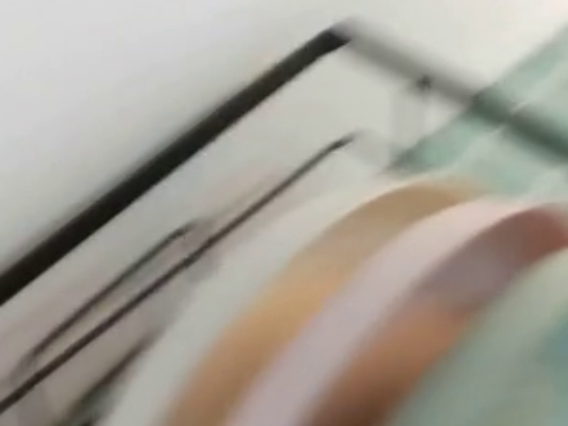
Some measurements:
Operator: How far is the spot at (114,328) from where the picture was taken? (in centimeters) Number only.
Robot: 50.4
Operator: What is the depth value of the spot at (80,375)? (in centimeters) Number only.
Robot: 50.1
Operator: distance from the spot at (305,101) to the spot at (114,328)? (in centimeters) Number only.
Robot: 13.6
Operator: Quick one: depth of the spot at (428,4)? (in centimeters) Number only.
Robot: 57.4
